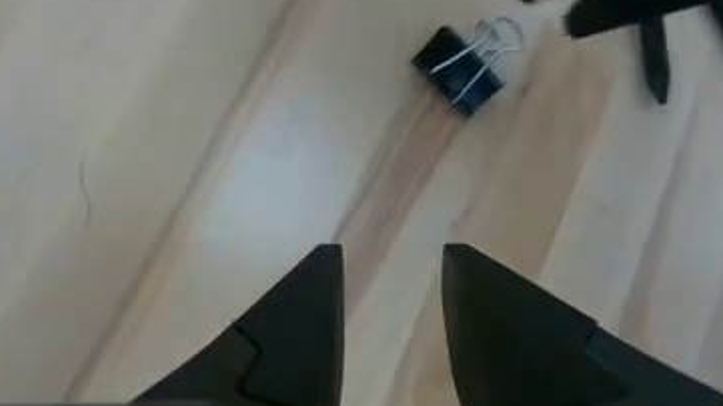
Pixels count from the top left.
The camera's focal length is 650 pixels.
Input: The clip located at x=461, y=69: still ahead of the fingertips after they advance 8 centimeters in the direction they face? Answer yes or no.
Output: yes
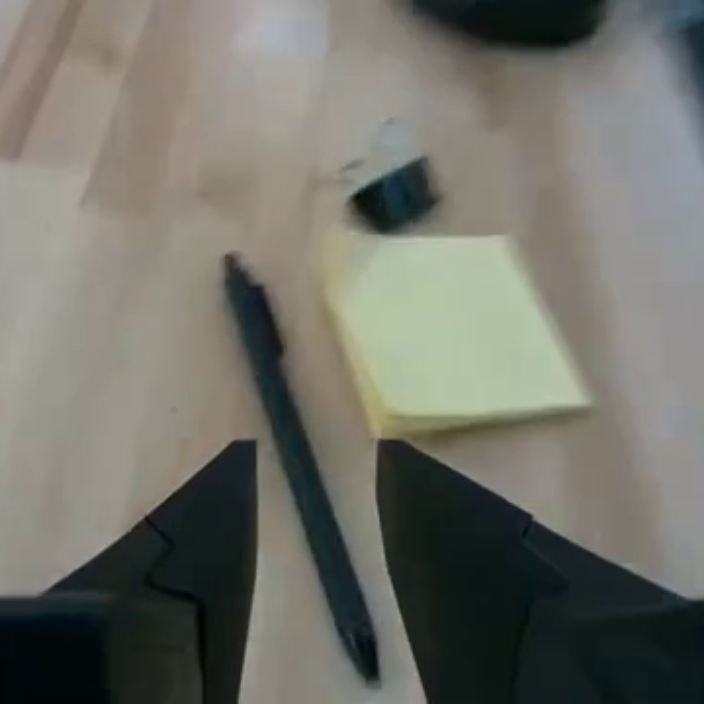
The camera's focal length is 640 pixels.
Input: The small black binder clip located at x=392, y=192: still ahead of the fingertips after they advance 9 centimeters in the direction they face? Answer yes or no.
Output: yes
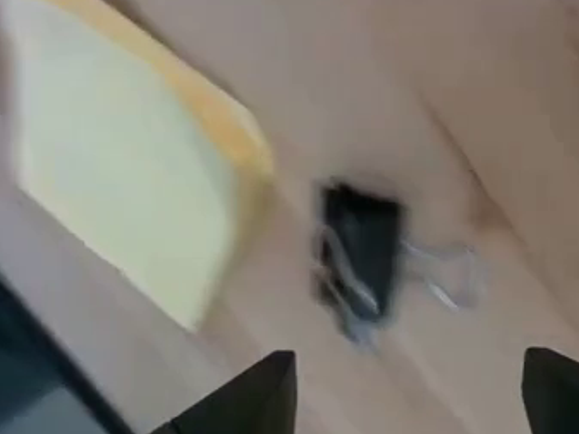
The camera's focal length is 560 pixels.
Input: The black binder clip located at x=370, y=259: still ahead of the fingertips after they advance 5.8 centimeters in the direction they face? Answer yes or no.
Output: no
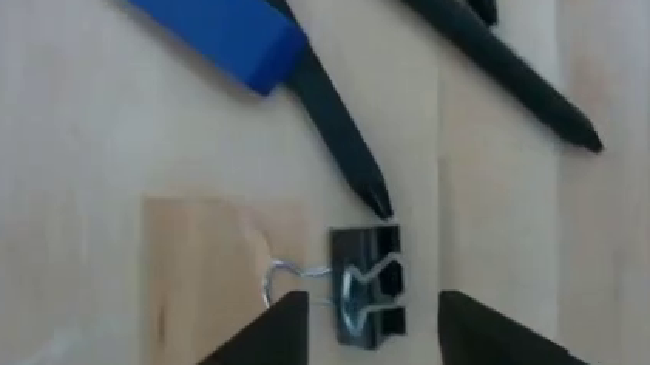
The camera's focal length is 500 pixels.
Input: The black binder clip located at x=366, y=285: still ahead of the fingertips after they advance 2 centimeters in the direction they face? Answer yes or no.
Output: yes
